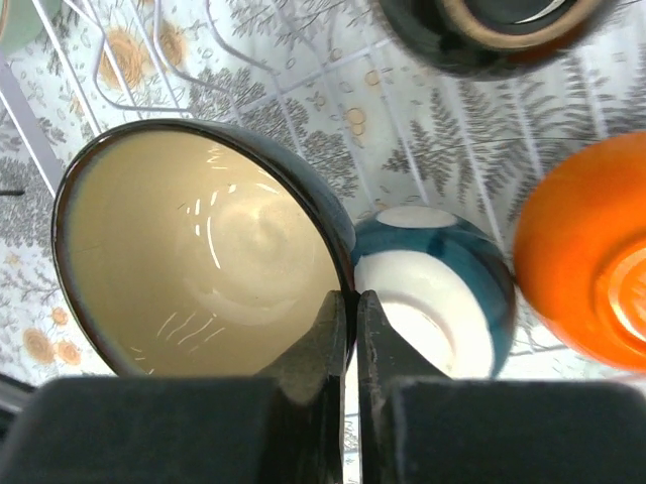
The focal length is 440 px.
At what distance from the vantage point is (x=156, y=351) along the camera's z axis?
19.0 centimetres

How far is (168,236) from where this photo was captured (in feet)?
0.610

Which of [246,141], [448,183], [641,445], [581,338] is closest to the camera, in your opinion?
[641,445]

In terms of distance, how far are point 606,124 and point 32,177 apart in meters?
0.426

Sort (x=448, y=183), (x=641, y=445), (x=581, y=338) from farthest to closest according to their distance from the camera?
(x=448, y=183), (x=581, y=338), (x=641, y=445)

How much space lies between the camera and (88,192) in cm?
16.6

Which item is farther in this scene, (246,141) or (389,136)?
(389,136)

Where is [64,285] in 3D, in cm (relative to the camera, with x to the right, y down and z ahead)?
(-10.3, 1.8, 18.1)

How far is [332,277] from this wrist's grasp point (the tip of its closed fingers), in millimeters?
19

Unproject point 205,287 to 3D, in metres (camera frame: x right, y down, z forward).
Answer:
(-0.051, 0.020, 0.194)

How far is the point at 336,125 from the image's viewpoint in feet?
0.889

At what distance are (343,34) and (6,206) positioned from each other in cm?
34.3

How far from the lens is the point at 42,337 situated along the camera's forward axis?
44.6 cm

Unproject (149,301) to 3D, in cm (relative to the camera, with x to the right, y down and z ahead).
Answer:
(-7.3, 2.6, 19.1)

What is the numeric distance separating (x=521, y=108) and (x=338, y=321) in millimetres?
182

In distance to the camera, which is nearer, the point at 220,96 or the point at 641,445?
the point at 641,445

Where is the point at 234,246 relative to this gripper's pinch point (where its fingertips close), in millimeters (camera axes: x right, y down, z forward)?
(-47, -18, 37)

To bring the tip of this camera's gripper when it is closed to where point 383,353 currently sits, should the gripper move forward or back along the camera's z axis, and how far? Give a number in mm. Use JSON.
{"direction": "back", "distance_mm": 60}

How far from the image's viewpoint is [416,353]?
8.9 centimetres

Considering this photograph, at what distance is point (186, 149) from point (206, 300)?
0.068 meters

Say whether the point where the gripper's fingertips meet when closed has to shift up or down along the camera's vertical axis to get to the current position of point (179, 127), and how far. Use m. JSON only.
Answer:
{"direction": "up", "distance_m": 0.057}

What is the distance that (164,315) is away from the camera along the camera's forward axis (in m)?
0.193

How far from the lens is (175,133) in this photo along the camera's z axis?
14.8 centimetres

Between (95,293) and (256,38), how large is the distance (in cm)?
18.0

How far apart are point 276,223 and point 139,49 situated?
0.694 feet

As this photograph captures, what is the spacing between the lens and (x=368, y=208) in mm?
279

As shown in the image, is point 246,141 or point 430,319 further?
point 430,319
